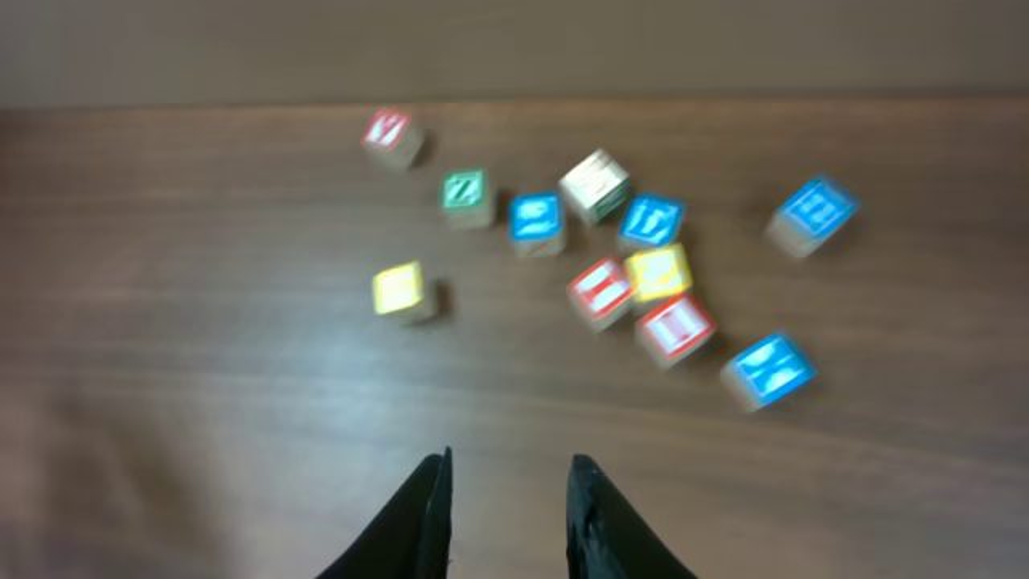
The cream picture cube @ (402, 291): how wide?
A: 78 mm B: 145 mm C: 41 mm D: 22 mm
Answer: C
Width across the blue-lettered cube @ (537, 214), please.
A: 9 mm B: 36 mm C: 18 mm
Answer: B
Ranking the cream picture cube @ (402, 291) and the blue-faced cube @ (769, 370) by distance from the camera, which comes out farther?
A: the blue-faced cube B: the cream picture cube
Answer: B
